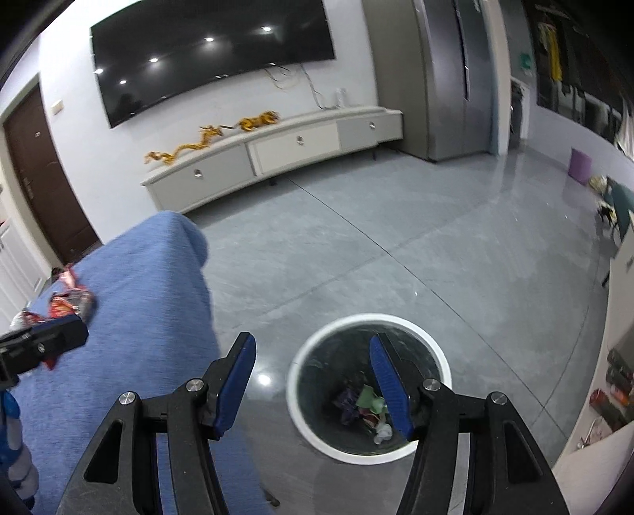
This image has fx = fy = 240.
### what is distance of the point at (426,348) to the camera
A. 23 cm
B. 36 cm
B.

### What depth does the camera see the point at (419,218) at?
A. 106 cm
B. 60 cm
A.

### The point at (401,300) and the point at (300,397): which is further from the camera?
A. the point at (401,300)
B. the point at (300,397)
A.

### For the log: distance between the point at (401,300) and the point at (419,218)?
A. 78 cm
B. 51 cm
B.

### What's the front-to-back distance from the point at (169,383) to the point at (133,198), relative to the camera?
A. 112 cm
B. 53 cm
A.

